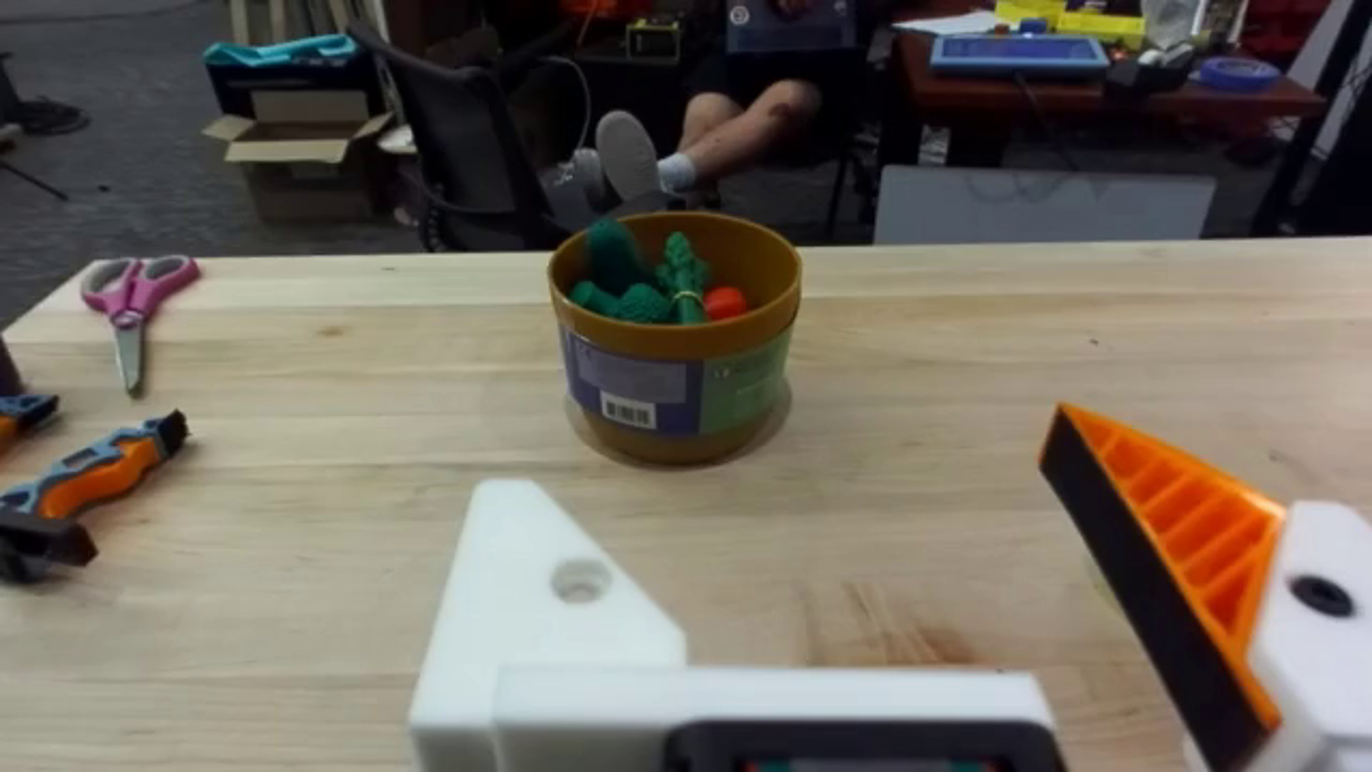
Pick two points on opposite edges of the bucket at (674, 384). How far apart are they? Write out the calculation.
True size: about 12.1 cm
Edge pixels: (560, 337), (789, 337)
Size in pixels = 789 - 560 = 229 px
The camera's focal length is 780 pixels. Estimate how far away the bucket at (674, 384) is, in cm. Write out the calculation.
Depth = focal length * true size / size in pixels = 780 * 12.1 / 229 = 41.2 cm
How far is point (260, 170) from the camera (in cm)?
282.1
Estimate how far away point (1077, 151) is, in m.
1.487
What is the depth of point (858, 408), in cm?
48.4
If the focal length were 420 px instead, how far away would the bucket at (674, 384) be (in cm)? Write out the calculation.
Depth = focal length * true size / size in pixels = 420 * 12.1 / 229 = 22.2 cm
